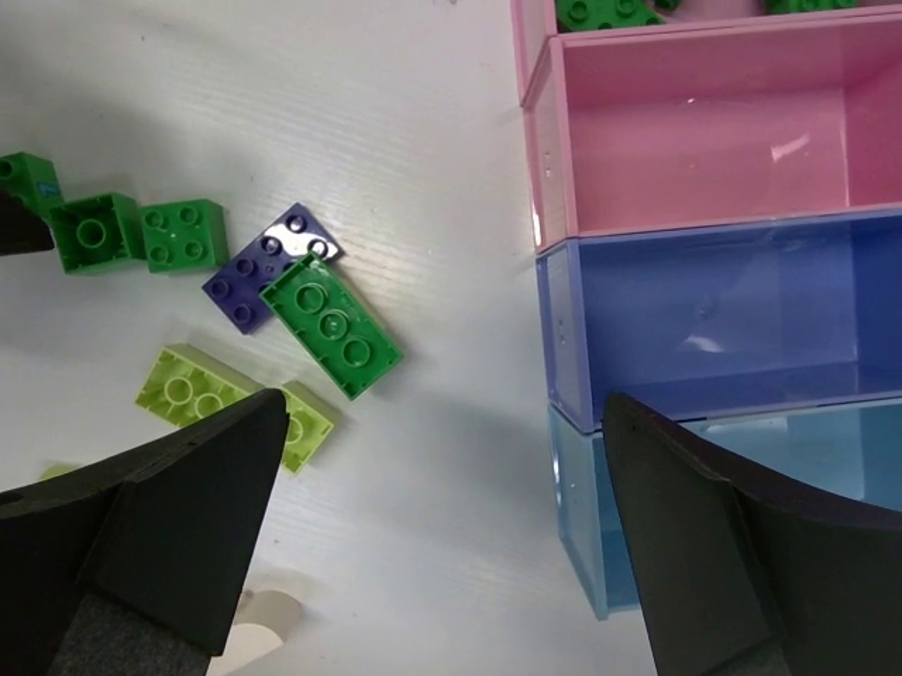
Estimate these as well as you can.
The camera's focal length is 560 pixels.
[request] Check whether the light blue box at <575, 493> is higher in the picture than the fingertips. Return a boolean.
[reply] false
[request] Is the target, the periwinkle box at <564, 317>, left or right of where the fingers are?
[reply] right
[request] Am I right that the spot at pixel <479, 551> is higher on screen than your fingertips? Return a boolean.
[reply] false
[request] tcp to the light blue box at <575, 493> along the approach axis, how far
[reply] 0.8 inches
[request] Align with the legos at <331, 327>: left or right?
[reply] left
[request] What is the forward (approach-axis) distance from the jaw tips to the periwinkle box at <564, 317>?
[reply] 2.7 inches
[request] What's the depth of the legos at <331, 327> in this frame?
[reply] 10.0 inches
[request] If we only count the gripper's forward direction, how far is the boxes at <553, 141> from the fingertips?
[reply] 4.5 inches
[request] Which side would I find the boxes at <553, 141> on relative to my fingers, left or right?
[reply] right
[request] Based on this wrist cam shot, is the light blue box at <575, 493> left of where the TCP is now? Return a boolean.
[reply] false
